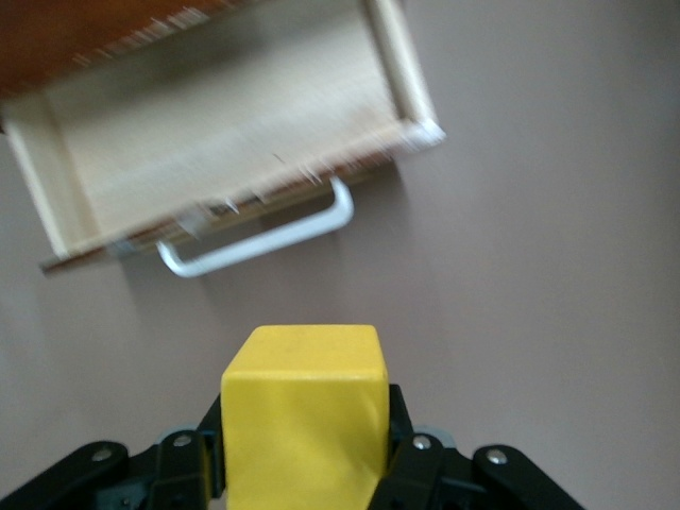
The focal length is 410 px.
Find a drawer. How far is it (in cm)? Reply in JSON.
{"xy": [206, 130], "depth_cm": 36.5}
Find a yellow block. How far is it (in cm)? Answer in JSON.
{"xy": [305, 406], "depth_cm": 12.3}
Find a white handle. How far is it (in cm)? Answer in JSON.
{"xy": [336, 217], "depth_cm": 33.0}
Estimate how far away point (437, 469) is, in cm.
10.5
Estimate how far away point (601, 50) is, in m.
0.45
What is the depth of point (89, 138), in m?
0.37
